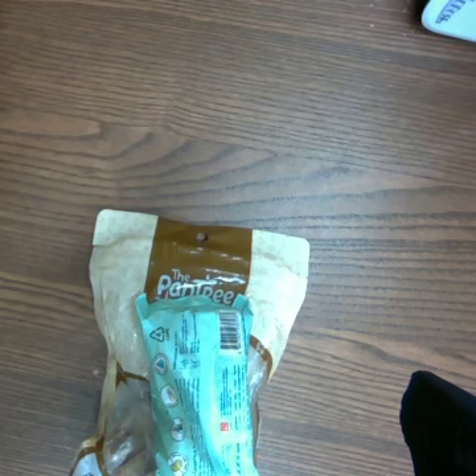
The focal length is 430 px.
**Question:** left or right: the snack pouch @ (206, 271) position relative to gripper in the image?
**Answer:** Right.

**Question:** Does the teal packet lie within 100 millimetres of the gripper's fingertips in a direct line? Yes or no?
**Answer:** No.

